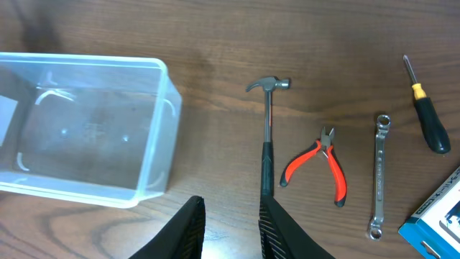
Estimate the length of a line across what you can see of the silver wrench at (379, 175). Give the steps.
Physical size ≈ 16.8 cm
Opposite edges: (374, 239), (384, 114)
Apparent size = √((384 - 374)² + (239 - 114)²) = 125 px
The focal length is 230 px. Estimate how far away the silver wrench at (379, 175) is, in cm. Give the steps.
Depth = focal length · physical size / apparent size = 230 · 16.8 / 125 = 30.9 cm
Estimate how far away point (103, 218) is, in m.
0.355
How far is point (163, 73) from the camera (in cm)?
29.9
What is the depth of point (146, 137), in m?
0.379
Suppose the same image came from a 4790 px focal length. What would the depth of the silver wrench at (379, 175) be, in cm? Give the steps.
Depth = focal length · physical size / apparent size = 4790 · 16.8 / 125 = 643.8 cm
